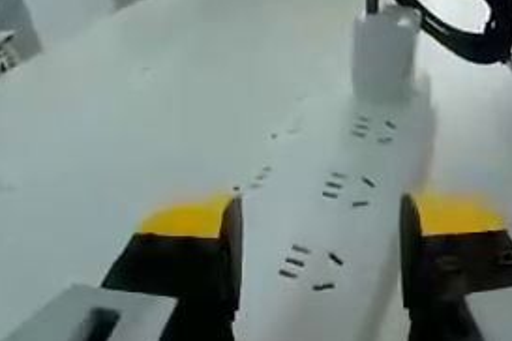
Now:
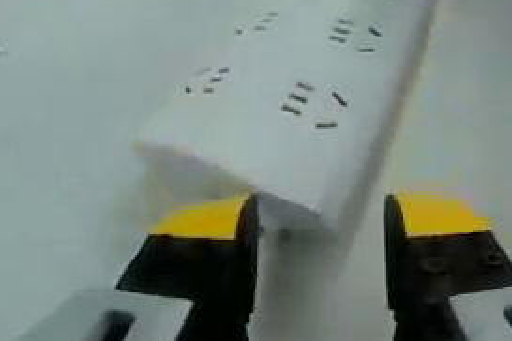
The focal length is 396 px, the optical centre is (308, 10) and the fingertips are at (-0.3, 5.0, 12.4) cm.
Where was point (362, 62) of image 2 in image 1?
[357, 217]
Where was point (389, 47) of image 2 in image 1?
[384, 197]
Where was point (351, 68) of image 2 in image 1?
[346, 225]
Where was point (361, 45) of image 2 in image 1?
[354, 199]
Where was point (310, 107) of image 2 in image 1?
[307, 270]
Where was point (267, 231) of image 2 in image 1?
out of view
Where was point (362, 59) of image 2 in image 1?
[357, 213]
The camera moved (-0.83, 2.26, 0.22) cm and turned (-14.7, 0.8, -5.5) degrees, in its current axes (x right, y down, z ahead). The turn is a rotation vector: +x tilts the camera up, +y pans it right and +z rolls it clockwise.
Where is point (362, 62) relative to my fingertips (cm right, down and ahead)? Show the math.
In image 1: (357, 217)
Lens distortion: too large to triangulate
Depth by eye ~ 16.7 cm
Right of the camera = (x - centre x) * depth / focal length = (362 - 308) * 16.7 / 396 = 2.3 cm
Down from the camera = (y - centre y) * depth / focal length = (62 - 10) * 16.7 / 396 = 2.2 cm
From the fingertips = (right, down, depth) - fingertips = (2.3, 2.2, 16.7) - (-0.3, 5.0, 12.4) = (2.6, -2.8, 4.3) cm
Would the fingertips close on that exact spot? no
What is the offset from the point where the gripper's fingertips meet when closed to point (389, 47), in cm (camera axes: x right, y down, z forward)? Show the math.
In image 1: (384, 197)
Lens distortion: too large to triangulate
Depth by eye ~ 18.0 cm
Right of the camera = (x - centre x) * depth / focal length = (389 - 308) * 18.0 / 396 = 3.7 cm
Down from the camera = (y - centre y) * depth / focal length = (47 - 10) * 18.0 / 396 = 1.7 cm
From the fingertips = (right, down, depth) - fingertips = (3.7, 1.7, 18.0) - (-0.3, 5.0, 12.4) = (4.0, -3.3, 5.6) cm
Would the fingertips close on that exact spot? no
